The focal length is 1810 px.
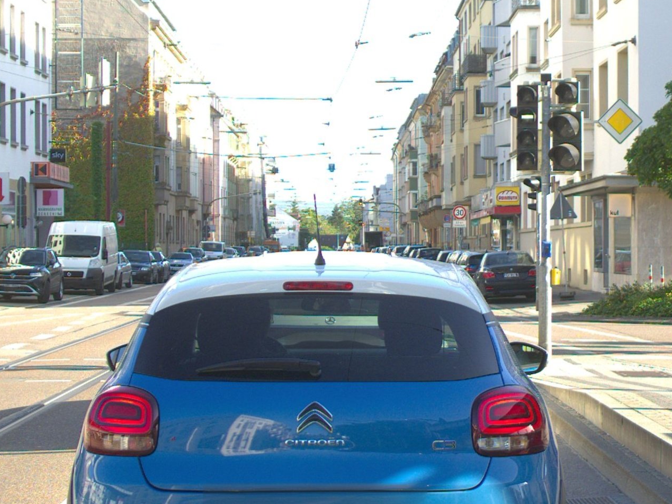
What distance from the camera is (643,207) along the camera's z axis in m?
48.4

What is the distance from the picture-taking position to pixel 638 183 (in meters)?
47.0

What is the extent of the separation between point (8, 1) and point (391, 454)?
5995 cm

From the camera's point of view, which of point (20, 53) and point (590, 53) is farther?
point (20, 53)

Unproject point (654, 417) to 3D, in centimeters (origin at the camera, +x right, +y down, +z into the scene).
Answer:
(223, 115, 1263)

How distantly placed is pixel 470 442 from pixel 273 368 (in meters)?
0.68

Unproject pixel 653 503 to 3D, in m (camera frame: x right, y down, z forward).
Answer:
(1.85, 1.46, 10.53)

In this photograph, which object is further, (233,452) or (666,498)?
(666,498)

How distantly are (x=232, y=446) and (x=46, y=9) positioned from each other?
66.6 m

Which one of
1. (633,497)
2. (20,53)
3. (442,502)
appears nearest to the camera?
(442,502)

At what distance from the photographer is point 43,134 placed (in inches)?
2774

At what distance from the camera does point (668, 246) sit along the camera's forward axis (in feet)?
157

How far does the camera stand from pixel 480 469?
5854 millimetres

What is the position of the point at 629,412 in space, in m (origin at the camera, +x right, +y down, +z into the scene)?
(2.12, 1.15, 13.04)

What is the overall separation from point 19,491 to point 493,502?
606 cm

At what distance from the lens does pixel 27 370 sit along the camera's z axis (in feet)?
74.4

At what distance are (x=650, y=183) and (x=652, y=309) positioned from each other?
8.08 m

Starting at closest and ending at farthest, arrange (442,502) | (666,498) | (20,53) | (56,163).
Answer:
(442,502), (666,498), (20,53), (56,163)

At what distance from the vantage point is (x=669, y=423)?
482 inches

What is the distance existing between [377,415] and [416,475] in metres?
0.23

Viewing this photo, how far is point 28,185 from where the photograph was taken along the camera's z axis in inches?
2371

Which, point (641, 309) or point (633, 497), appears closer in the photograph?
point (633, 497)

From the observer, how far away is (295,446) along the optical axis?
227 inches
